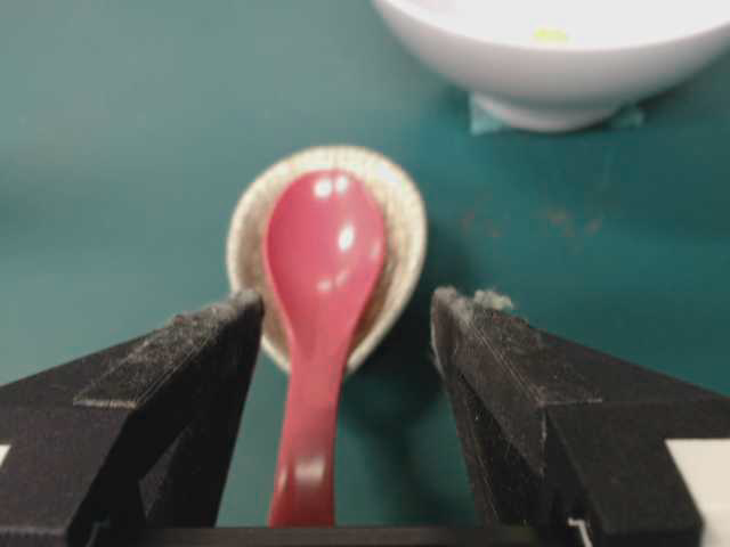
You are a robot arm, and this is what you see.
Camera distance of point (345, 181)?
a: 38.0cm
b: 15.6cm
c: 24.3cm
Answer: c
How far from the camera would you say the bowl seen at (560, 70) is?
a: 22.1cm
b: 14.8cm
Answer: a
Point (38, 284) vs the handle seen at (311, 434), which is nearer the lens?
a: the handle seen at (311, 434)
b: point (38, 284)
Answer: a
